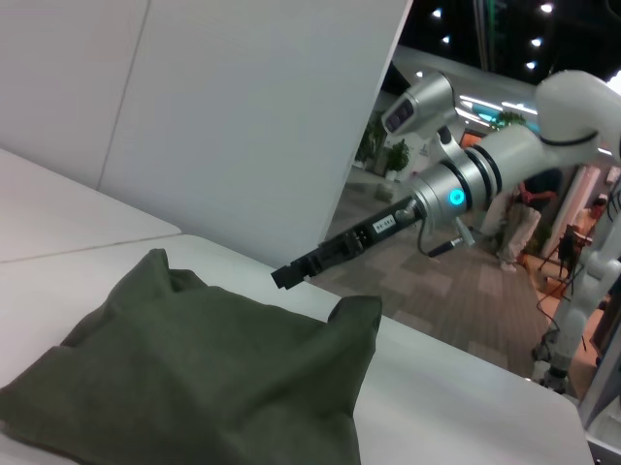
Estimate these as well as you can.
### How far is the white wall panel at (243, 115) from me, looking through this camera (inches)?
Approximately 35.7 in.

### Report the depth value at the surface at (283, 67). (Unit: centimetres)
Approximately 88.0 cm.

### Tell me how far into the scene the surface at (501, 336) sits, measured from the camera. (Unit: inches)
Approximately 147.7 in.

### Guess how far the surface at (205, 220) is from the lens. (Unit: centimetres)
Approximately 94.9 cm.

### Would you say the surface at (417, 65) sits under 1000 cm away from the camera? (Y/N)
Y.

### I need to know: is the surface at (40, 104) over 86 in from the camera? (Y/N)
N.

